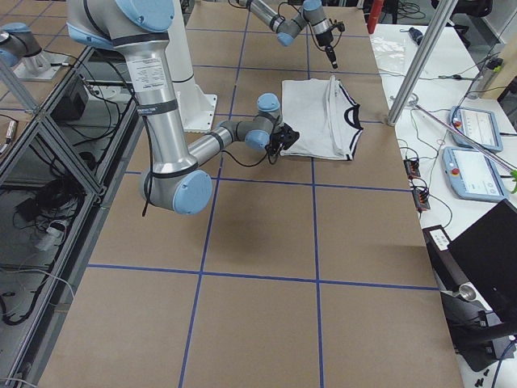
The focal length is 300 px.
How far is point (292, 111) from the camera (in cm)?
148.8
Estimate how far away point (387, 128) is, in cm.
143.0
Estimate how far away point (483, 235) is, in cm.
86.6
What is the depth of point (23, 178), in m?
2.170
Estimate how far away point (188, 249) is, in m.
1.076
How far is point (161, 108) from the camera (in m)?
0.658
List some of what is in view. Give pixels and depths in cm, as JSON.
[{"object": "aluminium frame post", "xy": [443, 14], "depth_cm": 101.2}, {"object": "clear plastic bag", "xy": [393, 55], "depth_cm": 196.9}, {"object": "red cylinder object", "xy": [375, 13], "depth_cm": 201.6}, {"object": "black monitor on stand", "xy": [480, 314], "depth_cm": 99.3}, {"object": "black power strip plugs", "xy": [421, 196], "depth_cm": 128.9}]
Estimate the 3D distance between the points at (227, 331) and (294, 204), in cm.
51.8
